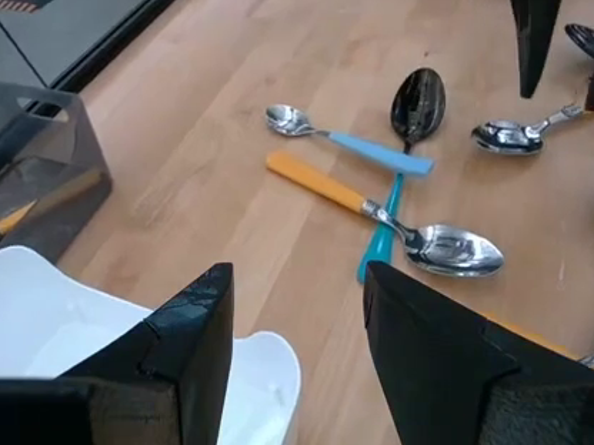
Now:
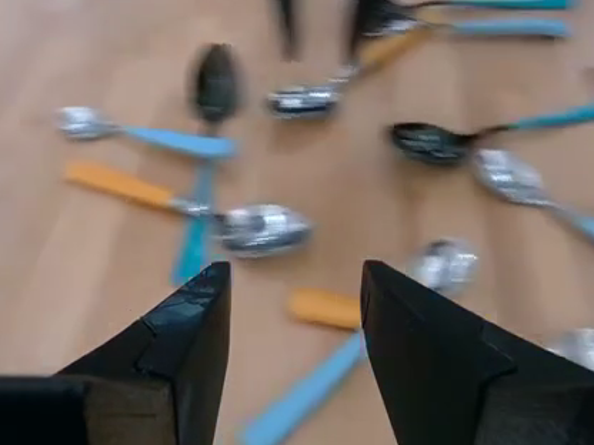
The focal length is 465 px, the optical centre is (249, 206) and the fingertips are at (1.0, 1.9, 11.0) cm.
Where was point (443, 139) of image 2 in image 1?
out of view
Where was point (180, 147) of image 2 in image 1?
[374, 158]
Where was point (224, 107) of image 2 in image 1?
[423, 128]
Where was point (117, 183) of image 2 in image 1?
[309, 179]
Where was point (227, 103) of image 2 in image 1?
[426, 125]
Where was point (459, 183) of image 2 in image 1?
out of view
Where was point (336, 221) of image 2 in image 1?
[527, 259]
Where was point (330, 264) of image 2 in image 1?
[516, 298]
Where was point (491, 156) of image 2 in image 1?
out of view
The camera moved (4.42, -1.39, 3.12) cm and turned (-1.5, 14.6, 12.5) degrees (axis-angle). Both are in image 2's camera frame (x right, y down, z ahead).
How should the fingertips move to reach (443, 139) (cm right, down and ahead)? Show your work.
In image 1: out of view, so can't triangulate
Estimated depth ≈ 30.5 cm
Right of the camera = (x − centre x) × depth ÷ focal length = (443 − 249) × 30.5 ÷ 465 = 12.7 cm
Down from the camera = (y − centre y) × depth ÷ focal length = (139 − 206) × 30.5 ÷ 465 = -4.4 cm
Offset = (right, down, depth) − fingertips = (12.7, -4.4, 30.5) − (1.0, 1.9, 11.0) = (11.7, -6.3, 19.5) cm
Is that point where the fingertips would close? no
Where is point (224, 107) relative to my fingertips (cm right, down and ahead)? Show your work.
In image 1: (423, 128)
Lens distortion: small
Without the rotation = (423, 128) rotated by (1.5, -14.6, -12.5) degrees = (278, 98)
Disparity in x = 278 − 224 = 54 px
Pixels from centre = 278 − 249 = 29 px
Depth = (focal length × move right − pixels from centre × move ahead) ÷ disparity = (465 × 4.42 − 29 × 3.12) ÷ 54 = (2055.3 − 90.48) ÷ 54 = 1964.82 ÷ 54 = 36.4 cm
Right of the camera = (x − centre x) × depth ÷ focal length = (224 − 249) × 36.4 ÷ 465 = -2.0 cm
Down from the camera = (y − centre y) × depth ÷ focal length = (107 − 206) × 36.4 ÷ 465 = -7.7 cm
Offset = (right, down, depth) − fingertips = (-2.0, -7.7, 36.4) − (1.0, 1.9, 11.0) = (-3.0, -9.6, 25.4) cm
Is that point where the fingertips would close? no
